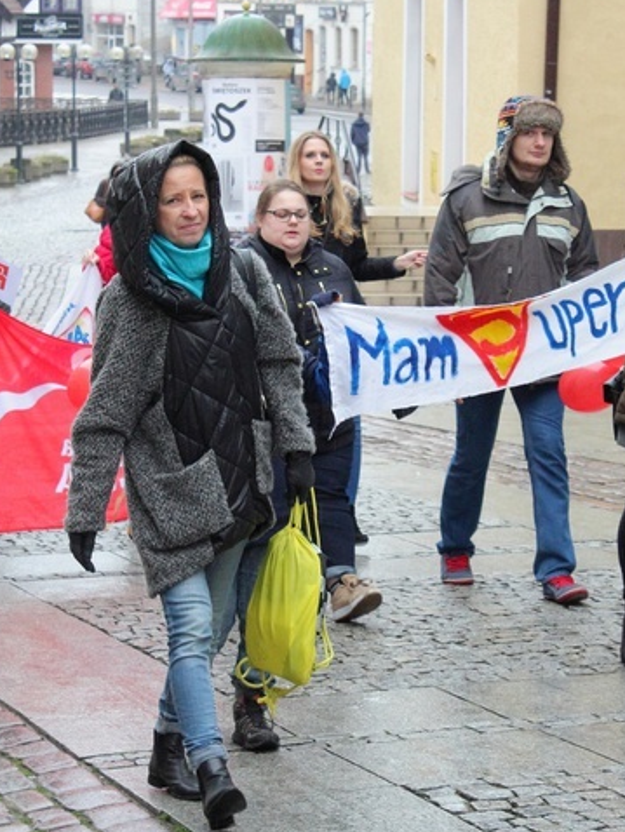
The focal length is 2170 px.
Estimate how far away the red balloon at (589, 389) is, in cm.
874.2
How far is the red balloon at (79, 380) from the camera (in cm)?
921.1
